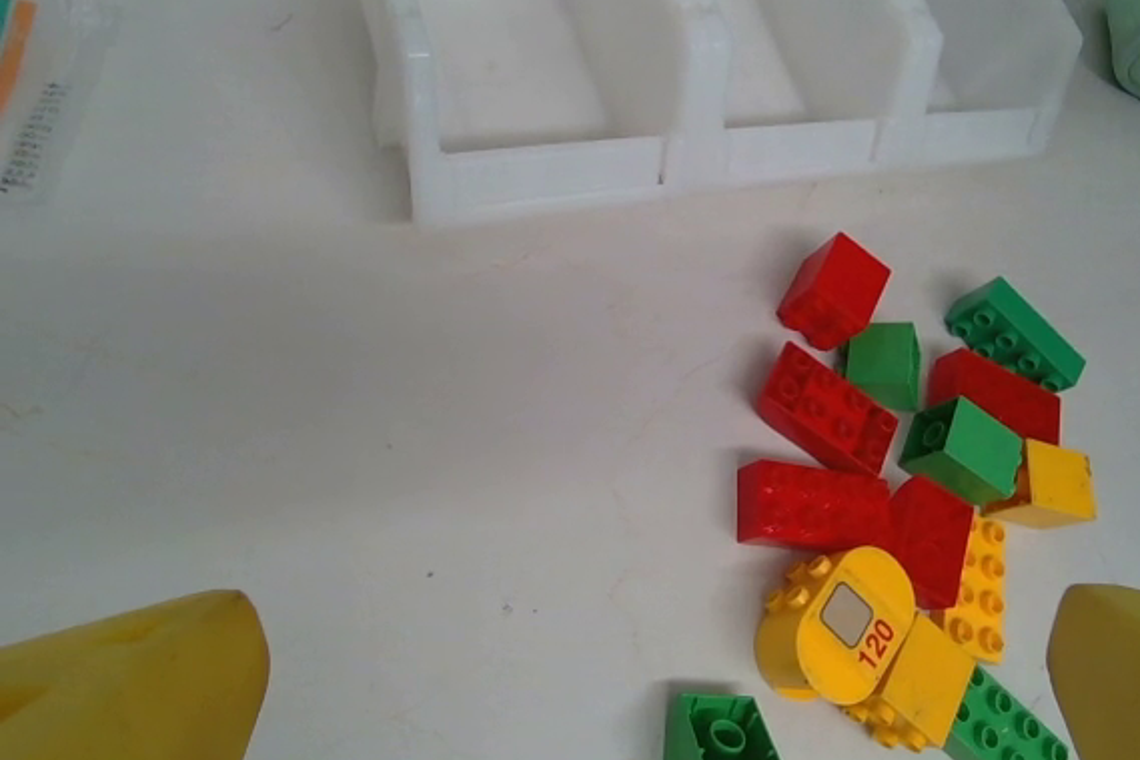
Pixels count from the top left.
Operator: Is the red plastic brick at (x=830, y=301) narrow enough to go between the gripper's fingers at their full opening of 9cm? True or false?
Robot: true
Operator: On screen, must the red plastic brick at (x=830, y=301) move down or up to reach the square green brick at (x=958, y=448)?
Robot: down
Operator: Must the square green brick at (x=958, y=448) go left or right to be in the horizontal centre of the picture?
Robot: left
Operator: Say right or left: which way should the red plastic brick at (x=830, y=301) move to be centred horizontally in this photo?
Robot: left
